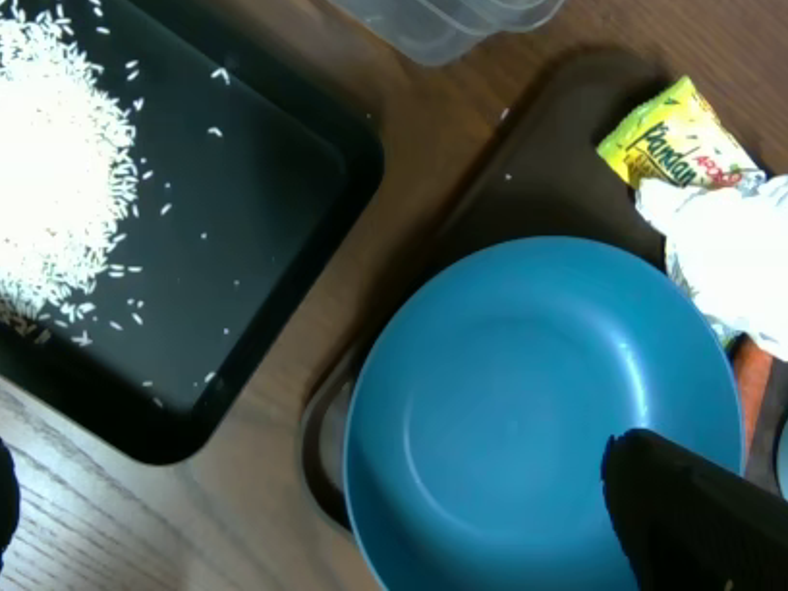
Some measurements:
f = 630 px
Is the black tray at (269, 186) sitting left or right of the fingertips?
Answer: left
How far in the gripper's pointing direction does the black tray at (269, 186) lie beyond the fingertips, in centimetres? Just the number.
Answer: 23.5
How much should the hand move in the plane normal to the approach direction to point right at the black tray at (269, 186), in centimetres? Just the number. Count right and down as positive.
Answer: [-1.8, 4.3]
